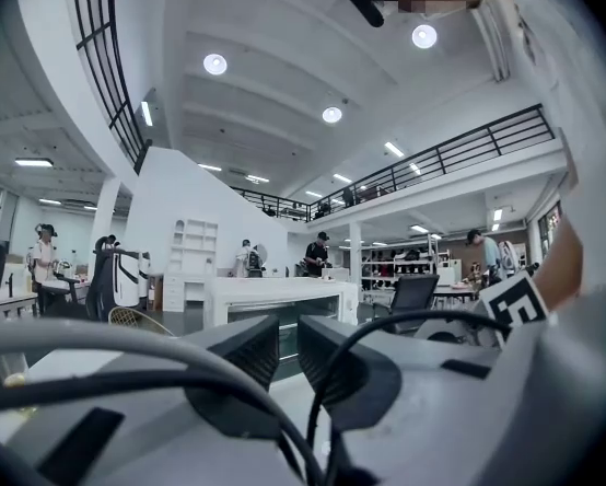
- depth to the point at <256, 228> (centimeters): 406
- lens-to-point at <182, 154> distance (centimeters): 306
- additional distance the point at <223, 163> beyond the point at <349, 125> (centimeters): 189
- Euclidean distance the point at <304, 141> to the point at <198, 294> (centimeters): 616
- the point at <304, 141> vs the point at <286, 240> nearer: point at <286, 240>
